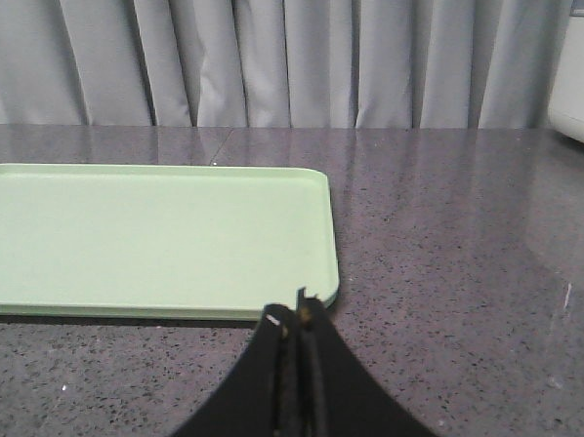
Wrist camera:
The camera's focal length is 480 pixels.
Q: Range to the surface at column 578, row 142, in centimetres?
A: 65.9 cm
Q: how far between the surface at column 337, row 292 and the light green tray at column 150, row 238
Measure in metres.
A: 0.164 m
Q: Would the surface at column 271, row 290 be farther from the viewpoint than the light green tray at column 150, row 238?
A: no
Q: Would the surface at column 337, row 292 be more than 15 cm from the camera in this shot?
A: yes
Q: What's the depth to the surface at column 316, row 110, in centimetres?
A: 73.7 cm
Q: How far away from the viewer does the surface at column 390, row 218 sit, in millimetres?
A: 422 mm
